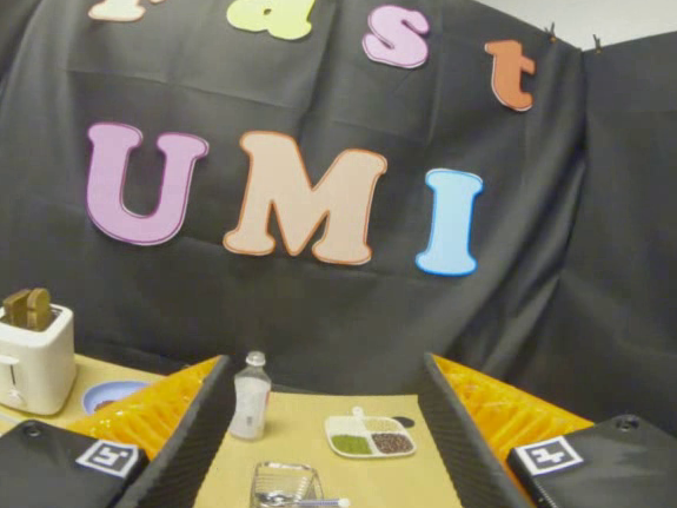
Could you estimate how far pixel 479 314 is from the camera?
3.340 ft

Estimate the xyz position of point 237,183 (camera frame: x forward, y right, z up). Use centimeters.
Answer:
(90.4, -24.8, 19.4)

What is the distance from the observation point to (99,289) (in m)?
0.840

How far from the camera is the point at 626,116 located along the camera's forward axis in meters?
1.010

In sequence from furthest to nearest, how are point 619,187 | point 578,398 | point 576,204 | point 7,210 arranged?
point 576,204, point 619,187, point 578,398, point 7,210

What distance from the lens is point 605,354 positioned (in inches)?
35.03

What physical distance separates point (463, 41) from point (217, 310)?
1.233 metres

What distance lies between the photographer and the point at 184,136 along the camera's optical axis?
2.854ft

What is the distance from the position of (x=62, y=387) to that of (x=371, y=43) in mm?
1271

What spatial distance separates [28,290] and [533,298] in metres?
1.295

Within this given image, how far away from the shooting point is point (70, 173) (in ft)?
2.633

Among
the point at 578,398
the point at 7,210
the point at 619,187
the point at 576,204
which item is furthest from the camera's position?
the point at 576,204

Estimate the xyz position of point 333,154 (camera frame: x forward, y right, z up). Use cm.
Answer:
(96.4, -1.2, 29.1)

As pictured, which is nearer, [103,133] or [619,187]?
[103,133]

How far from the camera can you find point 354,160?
3.195 feet

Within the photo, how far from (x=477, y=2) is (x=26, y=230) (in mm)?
1757

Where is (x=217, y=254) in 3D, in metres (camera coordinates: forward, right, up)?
(0.899, -0.291, -0.005)

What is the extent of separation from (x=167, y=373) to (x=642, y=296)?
1.325 m

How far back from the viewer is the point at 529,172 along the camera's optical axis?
1.106 m

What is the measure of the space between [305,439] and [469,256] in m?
0.689

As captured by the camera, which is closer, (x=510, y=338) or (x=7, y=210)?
(x=7, y=210)

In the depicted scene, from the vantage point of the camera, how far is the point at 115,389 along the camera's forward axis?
621mm

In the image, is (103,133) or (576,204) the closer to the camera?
(103,133)
